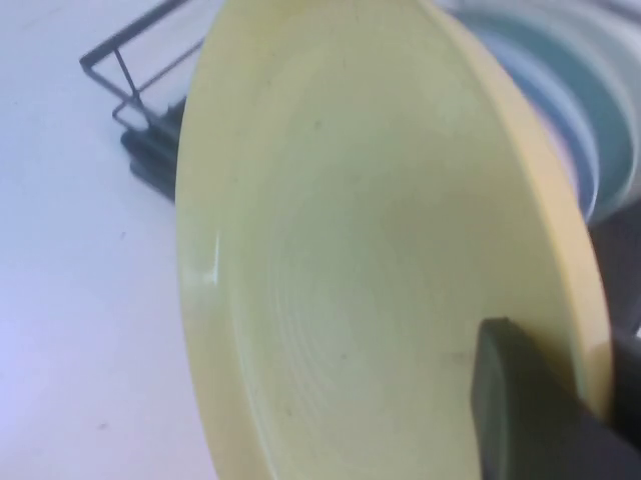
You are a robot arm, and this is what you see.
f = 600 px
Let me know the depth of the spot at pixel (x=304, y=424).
Roughly 8.0 inches.
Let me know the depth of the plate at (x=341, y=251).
Roughly 7.1 inches.
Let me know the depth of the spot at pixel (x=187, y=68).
Roughly 24.8 inches.
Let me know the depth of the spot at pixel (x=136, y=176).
Roughly 22.0 inches.
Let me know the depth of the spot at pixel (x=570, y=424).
Roughly 3.0 inches.
